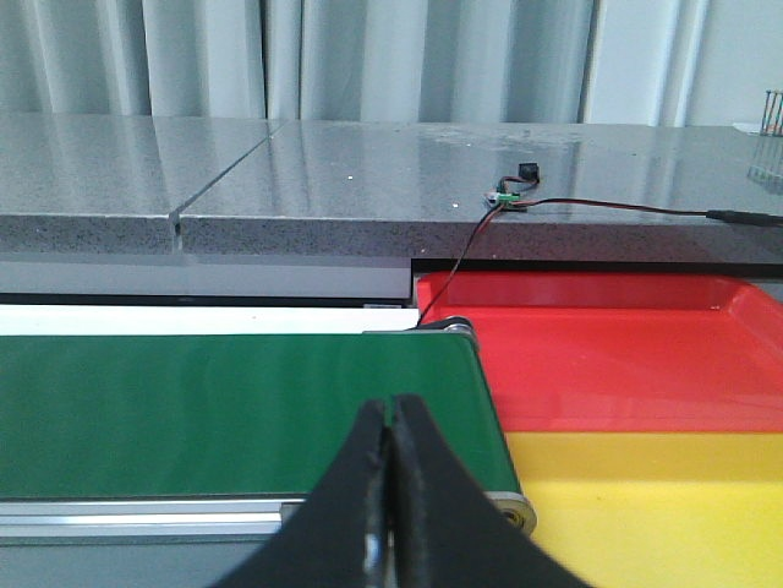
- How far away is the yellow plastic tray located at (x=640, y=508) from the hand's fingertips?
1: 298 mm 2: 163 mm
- 1
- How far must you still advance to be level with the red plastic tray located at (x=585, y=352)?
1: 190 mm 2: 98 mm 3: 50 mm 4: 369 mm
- 4
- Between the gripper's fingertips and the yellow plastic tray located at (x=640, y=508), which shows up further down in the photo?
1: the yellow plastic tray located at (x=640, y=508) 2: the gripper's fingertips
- 1
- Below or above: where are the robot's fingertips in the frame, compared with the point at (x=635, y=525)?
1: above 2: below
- 1
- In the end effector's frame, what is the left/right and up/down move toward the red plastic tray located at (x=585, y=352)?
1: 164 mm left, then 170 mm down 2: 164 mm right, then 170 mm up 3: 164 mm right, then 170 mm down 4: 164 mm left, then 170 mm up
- 3
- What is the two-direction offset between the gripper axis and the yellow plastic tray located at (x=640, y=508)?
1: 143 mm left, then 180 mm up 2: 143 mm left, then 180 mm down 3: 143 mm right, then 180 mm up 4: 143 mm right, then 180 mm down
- 4
